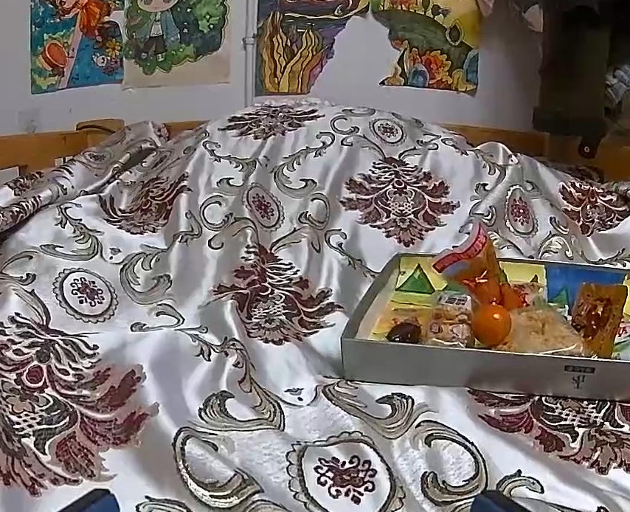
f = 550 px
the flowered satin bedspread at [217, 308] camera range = 0.472 meters
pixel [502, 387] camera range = 0.382 meters
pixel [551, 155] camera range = 1.043 meters
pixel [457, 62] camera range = 1.226 meters
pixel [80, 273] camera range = 0.476 meters
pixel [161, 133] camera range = 1.146 meters
